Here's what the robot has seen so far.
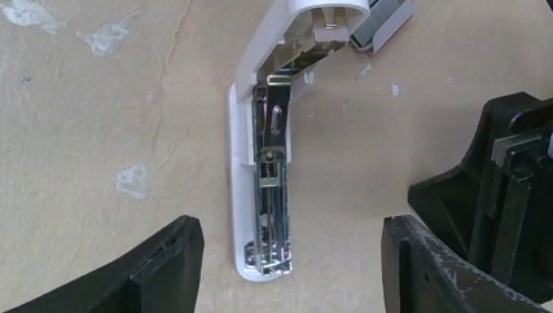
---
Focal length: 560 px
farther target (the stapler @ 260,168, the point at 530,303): the stapler @ 260,168
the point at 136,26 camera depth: 27.3 centimetres
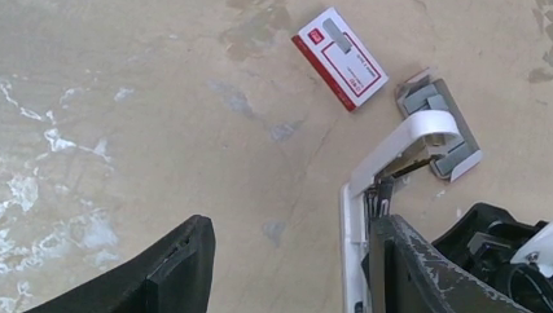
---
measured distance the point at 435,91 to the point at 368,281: 15.8 centimetres
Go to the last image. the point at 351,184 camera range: 39.2 centimetres
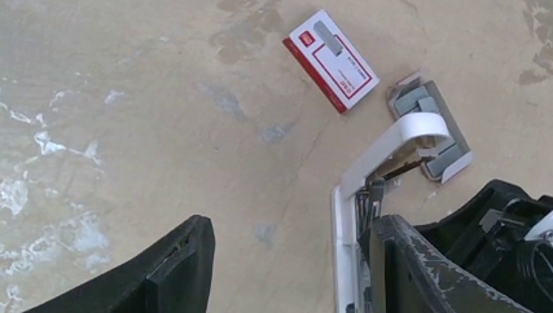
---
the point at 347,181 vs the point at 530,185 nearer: the point at 347,181
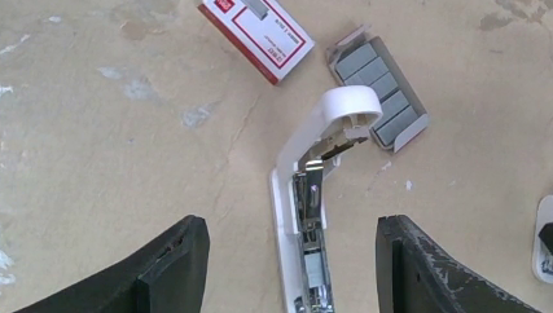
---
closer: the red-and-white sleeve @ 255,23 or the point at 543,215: the red-and-white sleeve @ 255,23
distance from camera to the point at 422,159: 39.5 centimetres
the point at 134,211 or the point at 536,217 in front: the point at 134,211
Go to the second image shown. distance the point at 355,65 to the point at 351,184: 8.6 centimetres
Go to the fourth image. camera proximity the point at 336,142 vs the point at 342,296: the point at 336,142
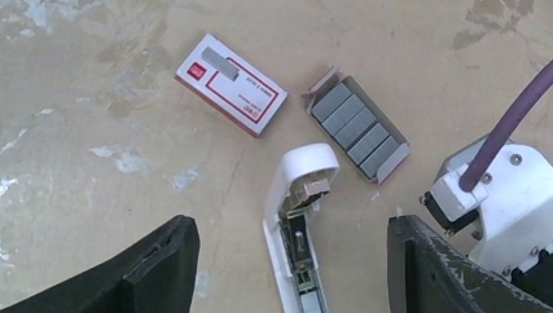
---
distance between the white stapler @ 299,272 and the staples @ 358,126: 11.3 centimetres
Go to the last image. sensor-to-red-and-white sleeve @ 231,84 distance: 37.7 centimetres
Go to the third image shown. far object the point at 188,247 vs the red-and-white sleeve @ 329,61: the red-and-white sleeve @ 329,61
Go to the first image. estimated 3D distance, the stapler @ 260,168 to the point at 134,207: 6.5 centimetres
